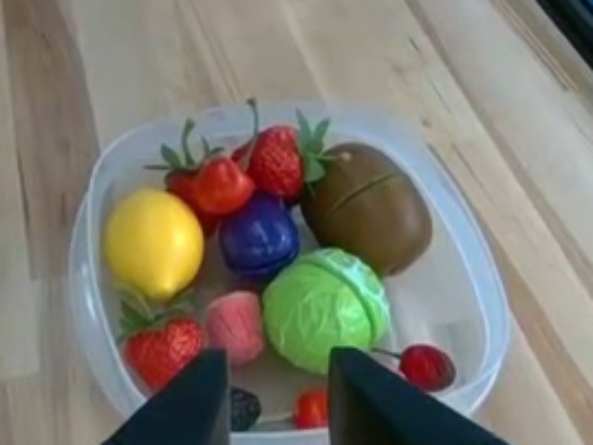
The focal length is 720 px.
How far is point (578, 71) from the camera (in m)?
0.464
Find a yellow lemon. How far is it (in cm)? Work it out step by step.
Pixel: (151, 230)
Edges: (116, 207), (191, 281)
Size in pixels = √((191 − 116)² + (281 − 207)²) = 105 px
True size ≈ 4.6 cm
Distance = focal length × true size ÷ size in pixels = 720 × 4.6 ÷ 105 = 31.5 cm
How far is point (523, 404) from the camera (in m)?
0.318
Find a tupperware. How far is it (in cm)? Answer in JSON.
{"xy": [444, 294], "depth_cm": 34.9}
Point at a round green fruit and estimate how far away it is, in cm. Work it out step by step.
Pixel: (327, 298)
Edges: (270, 339), (378, 278)
Size in pixels = √((378 − 270)² + (339 − 278)²) = 124 px
True size ≈ 5.1 cm
Distance = focal length × true size ÷ size in pixels = 720 × 5.1 ÷ 124 = 29.6 cm
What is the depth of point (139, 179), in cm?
35.8
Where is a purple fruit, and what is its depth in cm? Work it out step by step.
Pixel: (259, 234)
Edges: (229, 267), (290, 212)
Size in pixels = √((290 − 229)² + (267 − 212)²) = 82 px
True size ≈ 3.6 cm
Distance = focal length × true size ÷ size in pixels = 720 × 3.6 ÷ 82 = 31.6 cm
